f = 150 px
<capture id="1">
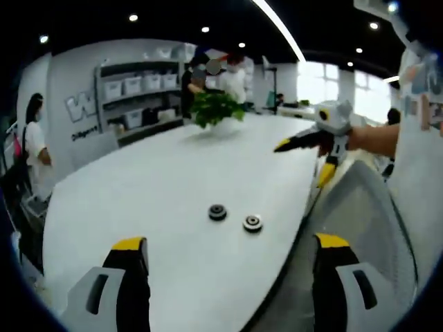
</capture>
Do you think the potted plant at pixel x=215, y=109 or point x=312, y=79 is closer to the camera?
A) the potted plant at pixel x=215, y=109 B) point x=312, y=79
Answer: A)
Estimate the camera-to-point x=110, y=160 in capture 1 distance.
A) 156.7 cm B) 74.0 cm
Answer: B)
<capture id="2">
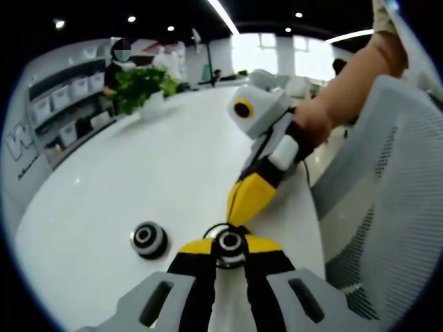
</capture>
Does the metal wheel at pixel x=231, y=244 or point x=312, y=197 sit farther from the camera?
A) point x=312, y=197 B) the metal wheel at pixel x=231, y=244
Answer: A)
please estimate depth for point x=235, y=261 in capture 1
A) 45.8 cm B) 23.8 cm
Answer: B)
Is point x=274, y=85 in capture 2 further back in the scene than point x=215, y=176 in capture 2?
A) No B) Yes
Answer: A)
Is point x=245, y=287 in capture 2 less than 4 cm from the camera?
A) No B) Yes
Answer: A)
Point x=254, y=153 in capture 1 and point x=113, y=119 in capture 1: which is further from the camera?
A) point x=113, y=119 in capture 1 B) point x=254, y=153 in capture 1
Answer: A)
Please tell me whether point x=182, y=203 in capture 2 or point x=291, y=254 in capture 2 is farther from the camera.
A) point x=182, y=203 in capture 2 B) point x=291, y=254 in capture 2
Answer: A)
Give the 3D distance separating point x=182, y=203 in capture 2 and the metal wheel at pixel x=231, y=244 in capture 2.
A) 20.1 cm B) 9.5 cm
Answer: B)
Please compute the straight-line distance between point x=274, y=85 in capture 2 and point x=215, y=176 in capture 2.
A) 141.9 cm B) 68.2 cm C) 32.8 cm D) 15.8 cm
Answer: D)
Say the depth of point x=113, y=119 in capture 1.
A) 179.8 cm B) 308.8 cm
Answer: A)
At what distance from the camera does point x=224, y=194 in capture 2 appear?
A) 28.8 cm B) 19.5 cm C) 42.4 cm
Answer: B)
